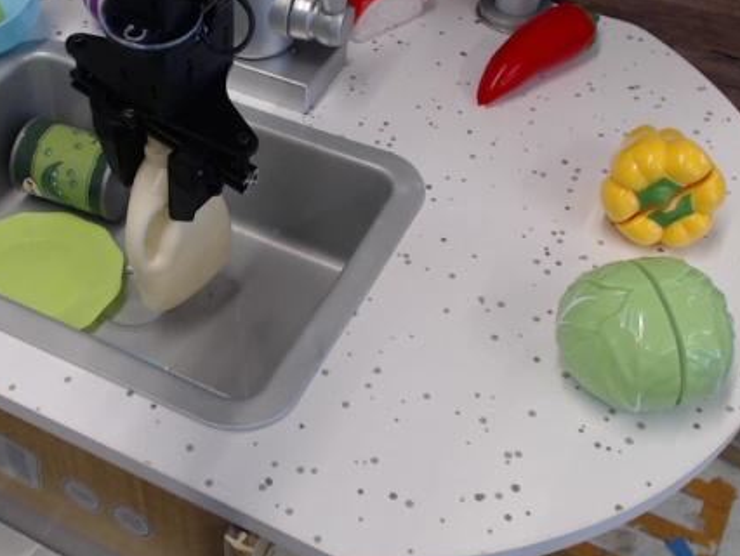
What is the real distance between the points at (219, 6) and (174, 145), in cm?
6.8
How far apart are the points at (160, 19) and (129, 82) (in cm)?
4.8
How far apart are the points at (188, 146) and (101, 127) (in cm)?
4.9
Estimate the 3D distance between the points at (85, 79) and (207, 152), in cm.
7.1
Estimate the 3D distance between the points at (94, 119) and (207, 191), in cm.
6.2
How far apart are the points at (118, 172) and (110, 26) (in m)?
0.107
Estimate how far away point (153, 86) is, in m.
0.427
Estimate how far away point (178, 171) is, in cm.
45.4
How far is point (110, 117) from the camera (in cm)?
46.5
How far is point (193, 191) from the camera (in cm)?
46.0
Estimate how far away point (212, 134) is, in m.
0.435
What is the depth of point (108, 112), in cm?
46.4
